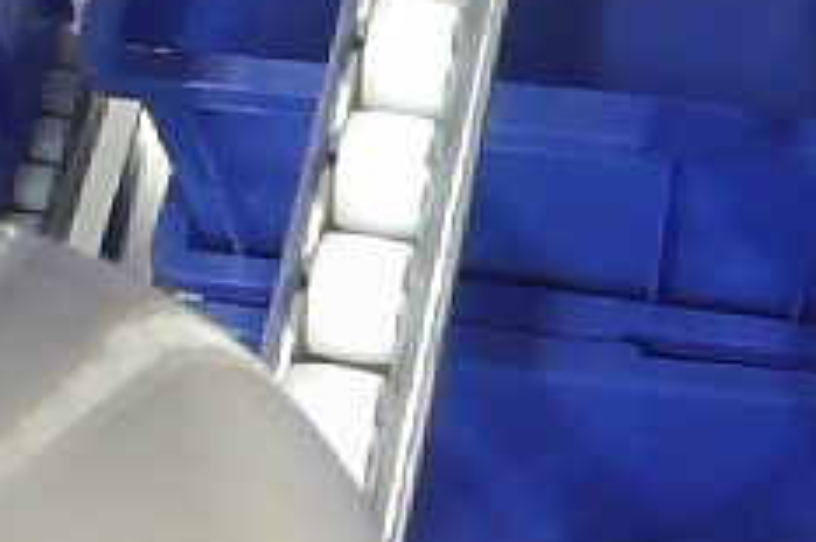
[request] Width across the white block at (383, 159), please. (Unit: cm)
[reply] 2.2
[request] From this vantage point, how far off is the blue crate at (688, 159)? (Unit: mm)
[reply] 679
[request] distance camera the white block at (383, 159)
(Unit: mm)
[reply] 424
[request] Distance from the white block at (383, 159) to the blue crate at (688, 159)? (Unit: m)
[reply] 0.281
